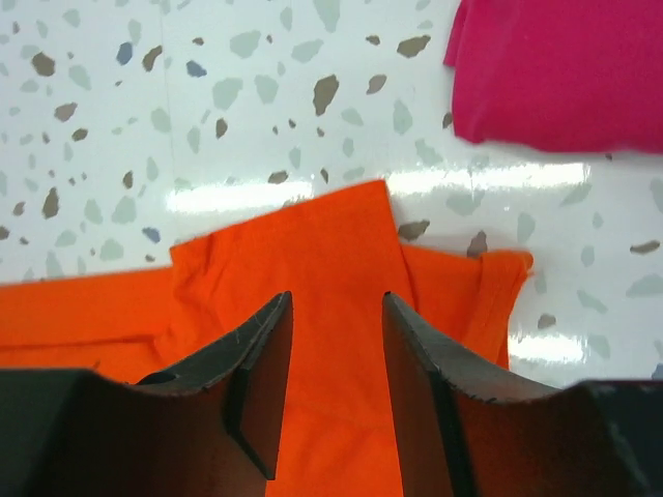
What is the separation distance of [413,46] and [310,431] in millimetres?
250

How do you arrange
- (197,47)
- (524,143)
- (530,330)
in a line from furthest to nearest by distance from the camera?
(197,47), (530,330), (524,143)

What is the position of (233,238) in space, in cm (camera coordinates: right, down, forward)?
(-7.1, -1.1, 27.1)

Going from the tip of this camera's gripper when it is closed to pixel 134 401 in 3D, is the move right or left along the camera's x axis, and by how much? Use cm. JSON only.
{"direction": "left", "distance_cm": 2.0}

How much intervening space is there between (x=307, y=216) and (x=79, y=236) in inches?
7.25

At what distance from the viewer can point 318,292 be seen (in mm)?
256

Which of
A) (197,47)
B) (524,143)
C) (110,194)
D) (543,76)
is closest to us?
(543,76)

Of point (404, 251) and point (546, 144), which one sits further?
point (404, 251)

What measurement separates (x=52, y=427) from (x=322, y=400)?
239 millimetres

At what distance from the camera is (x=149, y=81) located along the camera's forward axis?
27.7 cm

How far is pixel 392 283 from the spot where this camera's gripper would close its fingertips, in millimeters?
98

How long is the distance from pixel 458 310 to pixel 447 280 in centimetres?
1.8

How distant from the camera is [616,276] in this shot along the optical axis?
0.739 ft

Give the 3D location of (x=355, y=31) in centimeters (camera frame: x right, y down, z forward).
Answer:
(1.0, -13.4, 24.2)

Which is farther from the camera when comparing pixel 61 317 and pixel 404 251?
pixel 61 317

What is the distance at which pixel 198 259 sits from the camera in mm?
274

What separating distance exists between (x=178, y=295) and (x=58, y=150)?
148 millimetres

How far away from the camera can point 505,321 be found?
0.683 feet

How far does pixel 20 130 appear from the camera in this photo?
1.010ft

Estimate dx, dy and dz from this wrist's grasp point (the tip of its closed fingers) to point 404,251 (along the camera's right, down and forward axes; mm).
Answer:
(40, -20, 92)

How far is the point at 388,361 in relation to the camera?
125mm

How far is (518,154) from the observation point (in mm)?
229

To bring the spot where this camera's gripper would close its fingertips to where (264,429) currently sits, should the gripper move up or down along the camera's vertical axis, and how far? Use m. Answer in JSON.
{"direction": "down", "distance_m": 0.023}

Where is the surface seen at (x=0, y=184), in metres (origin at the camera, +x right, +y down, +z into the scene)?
(-0.268, -0.056, 0.318)

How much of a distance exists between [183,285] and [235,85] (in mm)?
137

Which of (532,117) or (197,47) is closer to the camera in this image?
(532,117)

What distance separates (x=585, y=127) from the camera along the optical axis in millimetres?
186
